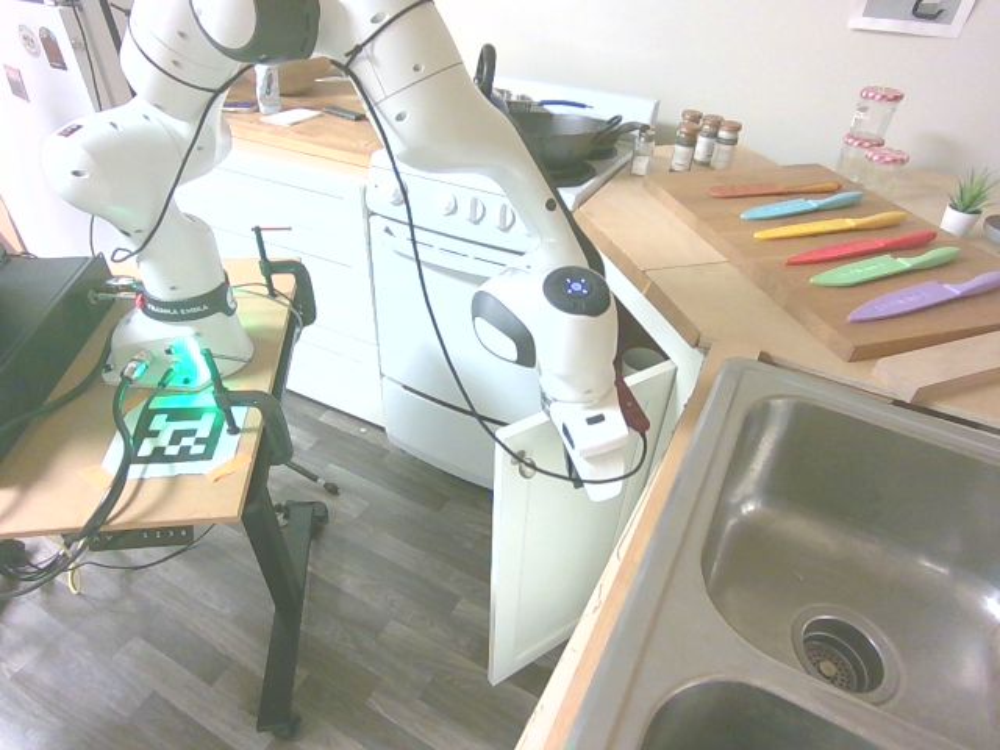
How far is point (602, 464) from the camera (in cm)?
68.8
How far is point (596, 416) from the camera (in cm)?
68.7
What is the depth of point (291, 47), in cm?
56.9
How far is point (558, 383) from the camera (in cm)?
67.5
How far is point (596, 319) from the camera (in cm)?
60.9
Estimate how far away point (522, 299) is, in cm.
64.9
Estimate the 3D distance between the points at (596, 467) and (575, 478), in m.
0.152
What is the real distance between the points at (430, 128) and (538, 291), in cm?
18.8
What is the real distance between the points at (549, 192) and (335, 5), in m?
0.280
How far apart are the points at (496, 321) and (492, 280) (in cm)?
5.6
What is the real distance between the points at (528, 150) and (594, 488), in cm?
38.4
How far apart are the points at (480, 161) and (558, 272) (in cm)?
14.3
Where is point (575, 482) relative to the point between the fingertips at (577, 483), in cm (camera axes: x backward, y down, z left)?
2.3, -0.6, 0.5
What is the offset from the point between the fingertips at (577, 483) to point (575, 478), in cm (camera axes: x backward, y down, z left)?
3.2, -1.2, 0.6
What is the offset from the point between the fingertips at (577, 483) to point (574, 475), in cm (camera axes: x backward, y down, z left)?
4.2, -1.8, 0.9
